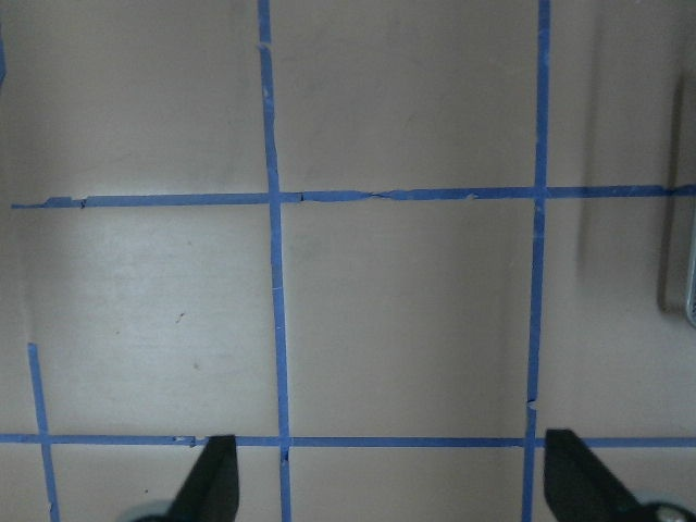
Operator: camera to the spot at pixel (482,499) distance pls
[millimetres]
Robot: 500
Operator: Distance of the spot at pixel (411,87) from the lens, in millimetres?
Robot: 439
Operator: Can you tell how far the spot at pixel (51,472) is from the camera, in millimetres?
Robot: 516
Operator: The spot at pixel (452,489) is less than 270 mm from camera, true? Write 1 for yes and 0 for no.
Robot: 0
Operator: How far apart, point to point, are the spot at pixel (482,499) and the spot at pixel (452,489), in millimetres?
Robot: 31
Operator: Is distance camera to the spot at pixel (534,445) smaller than 300 mm? Write 1 for yes and 0 for no.
Robot: 0
Operator: Find the distance between the spot at pixel (310,337) and the camera. [millimetres]
Robot: 480
Operator: Looking at this photo, what's the depth of the spot at pixel (405,414), in millimetres?
Robot: 489
